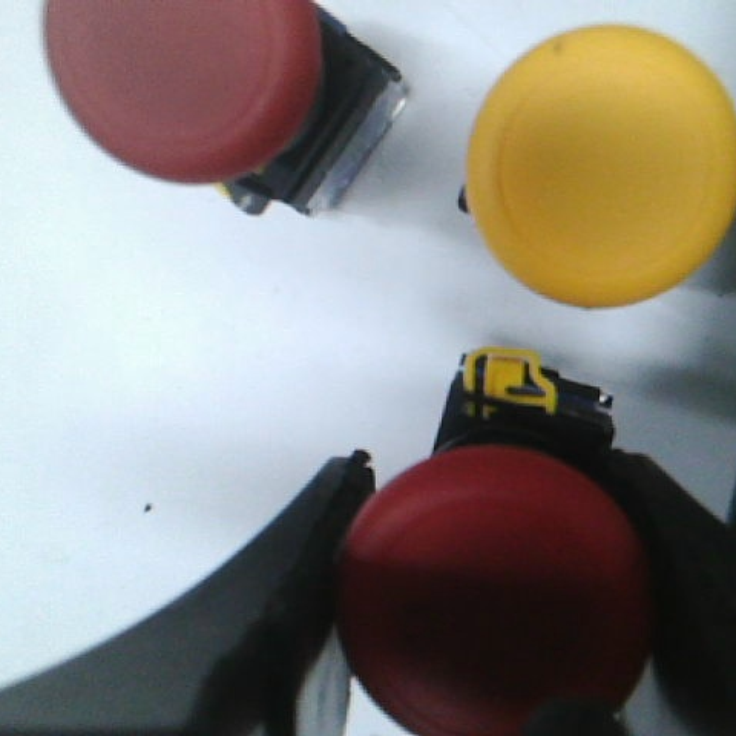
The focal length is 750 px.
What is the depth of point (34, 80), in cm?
18.2
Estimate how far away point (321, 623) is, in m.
0.093
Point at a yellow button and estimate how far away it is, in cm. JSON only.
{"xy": [604, 161], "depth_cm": 10.3}
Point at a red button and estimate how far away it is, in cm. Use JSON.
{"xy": [192, 91], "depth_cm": 10.4}
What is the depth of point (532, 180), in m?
0.104
